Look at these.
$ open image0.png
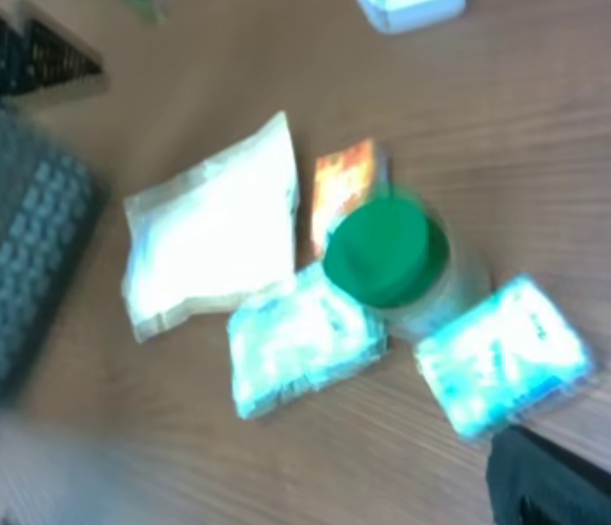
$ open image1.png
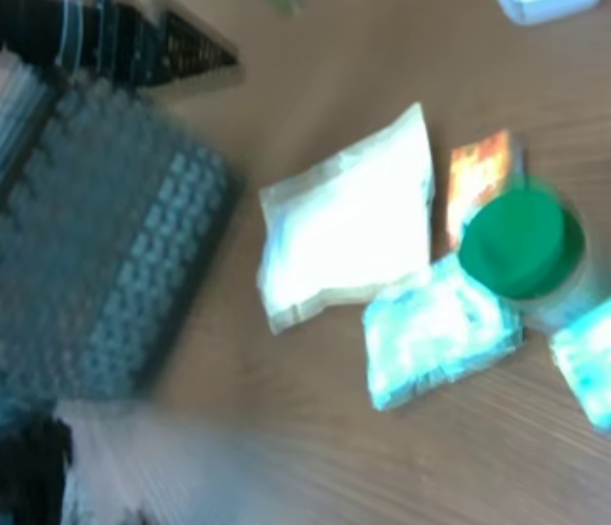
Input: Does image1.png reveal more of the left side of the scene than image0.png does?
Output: yes
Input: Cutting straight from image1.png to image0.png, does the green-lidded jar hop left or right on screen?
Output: left
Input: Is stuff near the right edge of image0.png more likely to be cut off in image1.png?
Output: yes
